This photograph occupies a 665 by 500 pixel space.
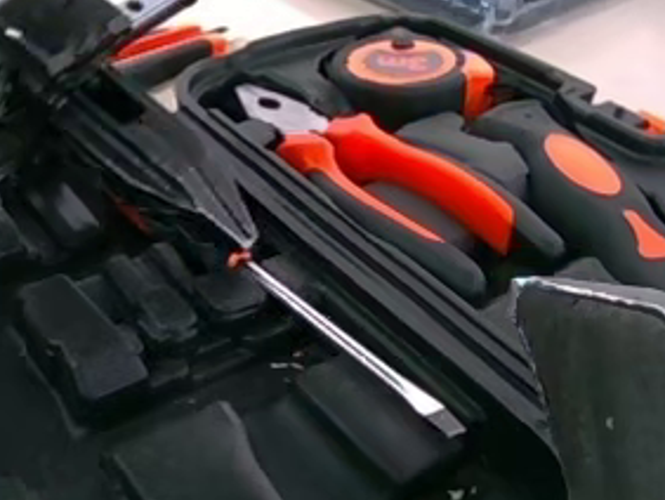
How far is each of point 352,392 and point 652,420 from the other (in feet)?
0.57

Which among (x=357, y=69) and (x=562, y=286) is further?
(x=357, y=69)

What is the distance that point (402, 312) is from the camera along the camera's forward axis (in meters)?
0.27

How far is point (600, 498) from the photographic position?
0.302ft

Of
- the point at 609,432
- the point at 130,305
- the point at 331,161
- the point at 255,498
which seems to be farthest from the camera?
the point at 331,161

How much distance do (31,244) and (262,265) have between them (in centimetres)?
8.1

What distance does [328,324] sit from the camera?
271 millimetres

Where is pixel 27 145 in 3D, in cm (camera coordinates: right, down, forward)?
(-11.0, -3.9, 32.7)

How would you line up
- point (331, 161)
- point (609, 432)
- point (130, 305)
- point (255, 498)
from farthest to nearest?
point (331, 161)
point (130, 305)
point (255, 498)
point (609, 432)

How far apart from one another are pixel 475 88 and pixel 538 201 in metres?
0.08

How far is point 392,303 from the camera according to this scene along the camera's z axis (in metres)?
0.27

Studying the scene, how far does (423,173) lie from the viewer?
331 millimetres

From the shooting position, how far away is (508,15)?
1.634 ft

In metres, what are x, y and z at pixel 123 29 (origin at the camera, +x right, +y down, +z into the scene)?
(-0.066, -0.070, 0.292)

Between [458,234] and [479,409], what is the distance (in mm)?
82

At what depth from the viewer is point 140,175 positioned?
304 millimetres

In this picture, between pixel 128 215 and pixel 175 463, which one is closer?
pixel 175 463

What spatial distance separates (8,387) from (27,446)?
1.03 inches

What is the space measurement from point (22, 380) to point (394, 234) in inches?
4.74

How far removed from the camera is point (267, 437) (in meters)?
0.24

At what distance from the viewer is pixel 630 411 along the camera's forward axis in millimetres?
86

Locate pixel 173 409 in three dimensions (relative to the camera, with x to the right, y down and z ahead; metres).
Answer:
(-0.043, 0.043, 0.251)

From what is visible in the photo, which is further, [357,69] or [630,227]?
[357,69]
